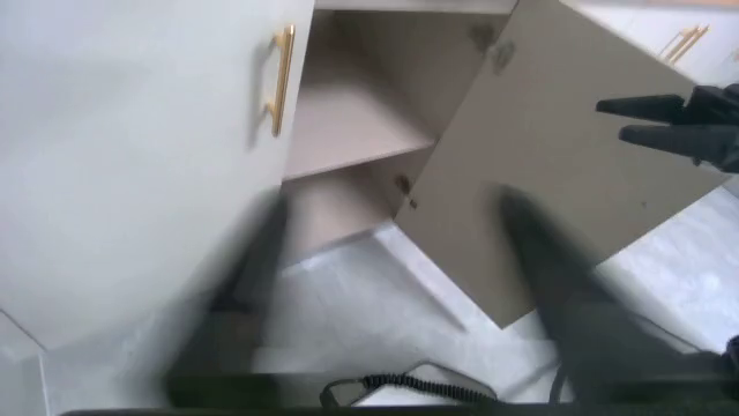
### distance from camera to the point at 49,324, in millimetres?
around 555 mm

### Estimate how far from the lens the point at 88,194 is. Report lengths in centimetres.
around 41.6 cm

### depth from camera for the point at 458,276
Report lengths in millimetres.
around 928 mm

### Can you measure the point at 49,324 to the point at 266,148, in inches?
around 16.7 in

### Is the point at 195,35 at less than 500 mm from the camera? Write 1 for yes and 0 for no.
1

